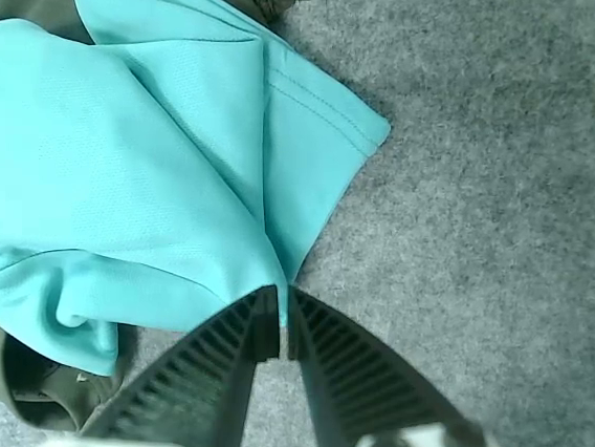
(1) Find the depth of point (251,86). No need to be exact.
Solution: 17 centimetres
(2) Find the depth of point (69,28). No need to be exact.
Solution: 17 centimetres
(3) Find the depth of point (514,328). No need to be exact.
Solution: 20 centimetres
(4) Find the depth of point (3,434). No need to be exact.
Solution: 23 centimetres
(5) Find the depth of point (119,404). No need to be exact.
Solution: 9 centimetres
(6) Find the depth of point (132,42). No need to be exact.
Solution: 17 centimetres
